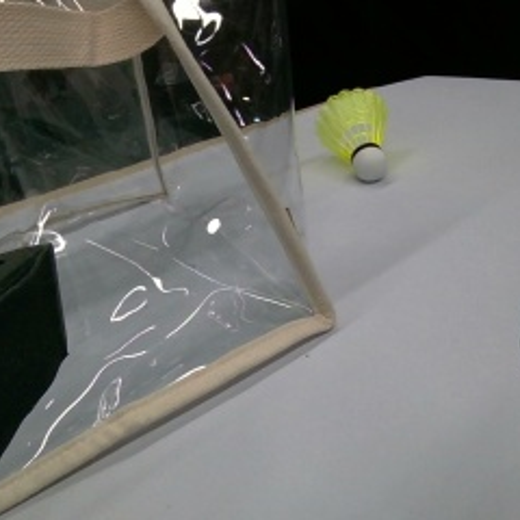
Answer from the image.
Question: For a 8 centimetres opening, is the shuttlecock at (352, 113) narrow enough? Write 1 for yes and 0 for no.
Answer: 1

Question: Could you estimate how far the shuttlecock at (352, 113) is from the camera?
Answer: I'd estimate 15.4 inches.

